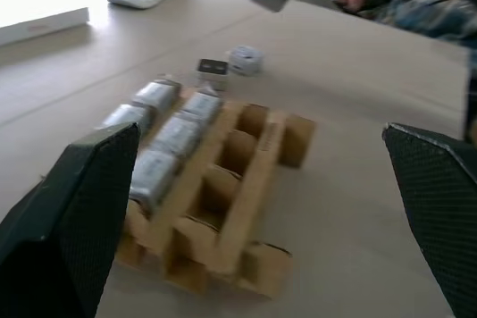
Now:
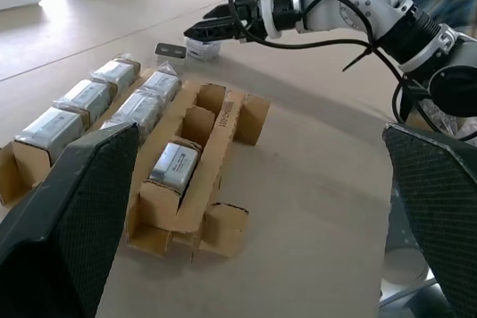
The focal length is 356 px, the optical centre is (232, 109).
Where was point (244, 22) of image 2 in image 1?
moved
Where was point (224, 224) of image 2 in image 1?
[264, 264]
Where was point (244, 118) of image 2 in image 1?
[288, 140]
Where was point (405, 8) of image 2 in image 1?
moved
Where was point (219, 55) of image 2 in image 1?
[263, 69]
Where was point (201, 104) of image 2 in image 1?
[243, 126]
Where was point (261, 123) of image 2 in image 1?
[306, 145]
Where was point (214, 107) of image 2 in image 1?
[256, 130]
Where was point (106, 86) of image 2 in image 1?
[146, 109]
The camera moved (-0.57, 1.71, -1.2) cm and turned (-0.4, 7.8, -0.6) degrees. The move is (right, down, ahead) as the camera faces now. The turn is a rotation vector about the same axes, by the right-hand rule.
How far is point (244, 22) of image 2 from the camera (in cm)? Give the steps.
Match in image 1: it moved, so can't triangulate
Estimated depth ≈ 41.5 cm
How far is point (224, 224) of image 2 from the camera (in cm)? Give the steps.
Match in image 1: (264, 264)
Lens distortion: small
With the camera's turn undone = (264, 264) rotated by (0.4, -7.8, 0.6) degrees = (214, 261)
Parallax in y = 261 - 224 = 37 px
Pixels from centre = 261 - 109 = 152 px
Depth = (focal length · move down - pixels from centre · move ahead) / parallax = (356 · 1.71 - 152 · (-1.2)) / 37 = (608.76 - (-182.4)) / 37 = 791.16 / 37 = 21.4 cm
